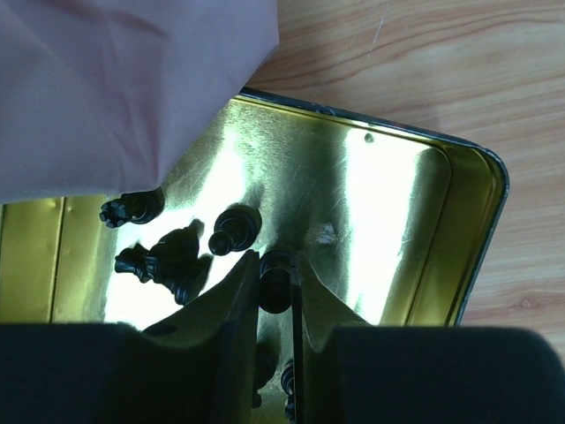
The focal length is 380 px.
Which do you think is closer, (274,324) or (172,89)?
(172,89)

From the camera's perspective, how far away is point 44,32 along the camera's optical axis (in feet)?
0.241

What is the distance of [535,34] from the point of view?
6.04 inches

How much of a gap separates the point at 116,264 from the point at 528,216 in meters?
0.186

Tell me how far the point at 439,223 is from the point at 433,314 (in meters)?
0.040

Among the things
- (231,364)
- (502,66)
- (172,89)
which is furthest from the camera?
(502,66)

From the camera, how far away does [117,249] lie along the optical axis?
18.3 cm

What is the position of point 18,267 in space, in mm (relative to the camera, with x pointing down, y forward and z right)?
(23, 160, -110)

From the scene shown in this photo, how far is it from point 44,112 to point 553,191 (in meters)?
0.188

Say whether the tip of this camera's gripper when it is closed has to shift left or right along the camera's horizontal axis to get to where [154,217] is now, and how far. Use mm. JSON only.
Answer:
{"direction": "left", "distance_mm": 57}

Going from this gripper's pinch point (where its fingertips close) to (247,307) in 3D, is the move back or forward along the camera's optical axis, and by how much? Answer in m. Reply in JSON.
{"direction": "back", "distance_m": 0.054}

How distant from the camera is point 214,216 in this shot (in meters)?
0.176

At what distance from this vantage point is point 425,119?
0.163 meters

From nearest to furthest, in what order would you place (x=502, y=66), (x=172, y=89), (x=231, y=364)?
1. (x=231, y=364)
2. (x=172, y=89)
3. (x=502, y=66)

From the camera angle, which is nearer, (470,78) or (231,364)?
(231,364)

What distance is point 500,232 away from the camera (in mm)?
169

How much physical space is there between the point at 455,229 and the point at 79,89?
5.26 inches

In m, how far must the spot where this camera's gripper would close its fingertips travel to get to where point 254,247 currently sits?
0.029

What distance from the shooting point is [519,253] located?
17.0 centimetres

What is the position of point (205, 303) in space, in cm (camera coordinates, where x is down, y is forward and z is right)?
(2.2, 9.2, -1.9)

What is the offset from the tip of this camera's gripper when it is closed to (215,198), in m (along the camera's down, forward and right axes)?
(-0.025, 0.025, -0.028)

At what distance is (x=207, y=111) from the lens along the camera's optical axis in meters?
0.103

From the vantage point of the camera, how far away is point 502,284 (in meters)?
0.173

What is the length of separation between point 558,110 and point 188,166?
16.2cm

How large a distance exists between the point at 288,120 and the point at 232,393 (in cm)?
11.9

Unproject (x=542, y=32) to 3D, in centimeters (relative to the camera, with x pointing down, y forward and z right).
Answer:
(-7.4, 15.3, 10.8)

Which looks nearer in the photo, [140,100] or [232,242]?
[140,100]
